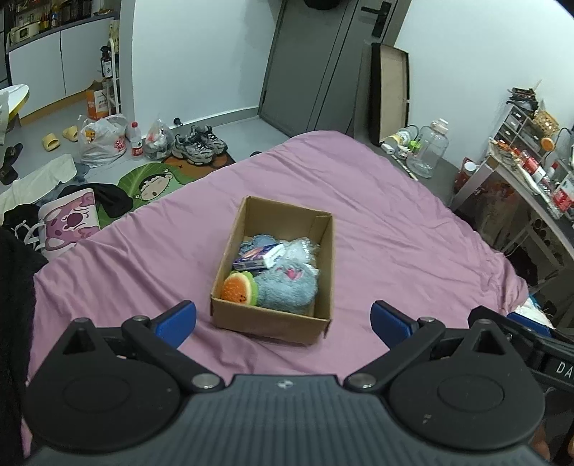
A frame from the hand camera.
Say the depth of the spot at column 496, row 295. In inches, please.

approx. 19.7 in

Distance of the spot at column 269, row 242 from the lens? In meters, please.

approx. 0.445 m

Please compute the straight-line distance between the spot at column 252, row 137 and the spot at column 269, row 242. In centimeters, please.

approx. 122.3 cm

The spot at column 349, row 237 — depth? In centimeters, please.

approx. 50.6 cm

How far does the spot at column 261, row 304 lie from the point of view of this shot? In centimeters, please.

approx. 33.7 cm

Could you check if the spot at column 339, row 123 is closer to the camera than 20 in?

no

